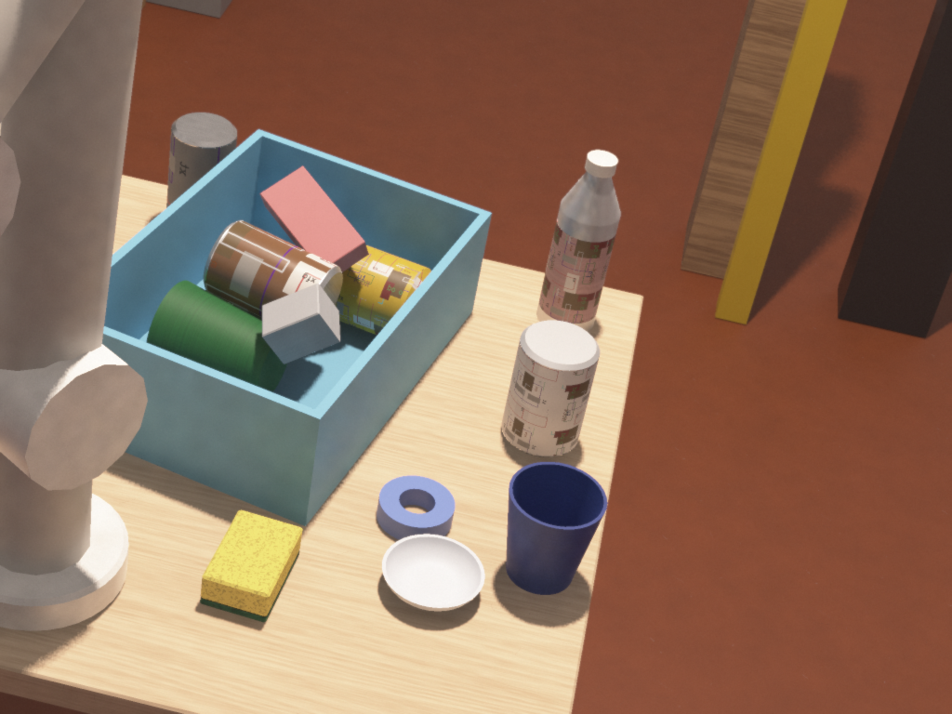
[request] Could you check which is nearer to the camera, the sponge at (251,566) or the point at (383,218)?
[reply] sponge at (251,566)
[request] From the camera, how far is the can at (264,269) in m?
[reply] 1.57
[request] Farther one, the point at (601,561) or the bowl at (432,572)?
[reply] point at (601,561)
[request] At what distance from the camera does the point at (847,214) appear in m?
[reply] 3.63
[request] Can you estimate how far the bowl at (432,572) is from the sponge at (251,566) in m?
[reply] 0.16
